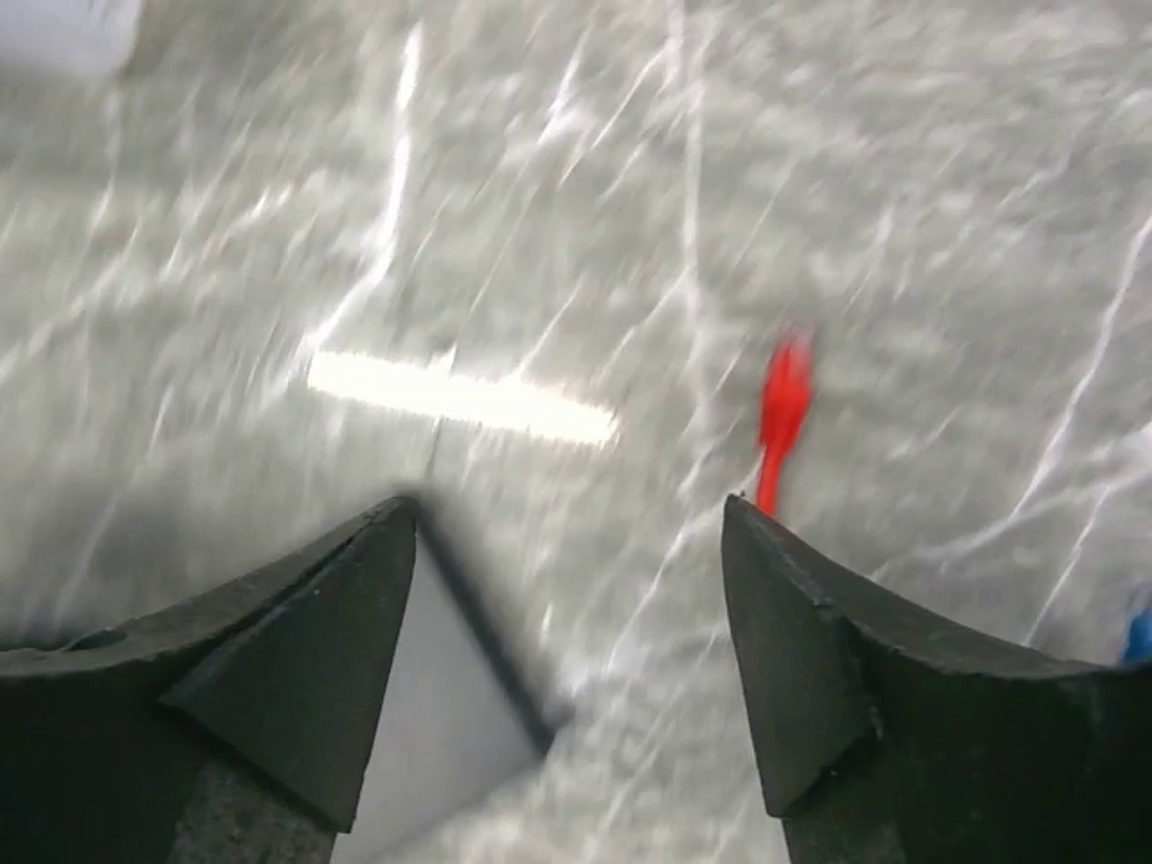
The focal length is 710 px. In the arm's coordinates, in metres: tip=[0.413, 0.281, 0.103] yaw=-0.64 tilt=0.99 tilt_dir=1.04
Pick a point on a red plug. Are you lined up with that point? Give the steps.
Red plug: pixel (785, 396)
Going straight down, the gripper lands at: (620, 510)
Offset right in the image ~ 0.055 m
Offset up in the image ~ 0.036 m
Image right, in the arm's axes = (cos(yaw), sin(yaw)) = (cos(-0.64), sin(-0.64)) = (0.802, -0.597)
Image up, in the arm's axes = (-sin(yaw), cos(yaw)) = (0.597, 0.802)
Move = offset right * image right + offset up * image up = 0.055 * (0.802, -0.597) + 0.036 * (0.597, 0.802) = (0.066, -0.004) m
Target = tip + move = (0.413, 0.281) + (0.066, -0.004) = (0.479, 0.277) m
Length of the move = sqrt(0.066**2 + (-0.004)**2) = 0.066 m
Lined up (within 0.02 m)? 0.066 >= 0.02, so no
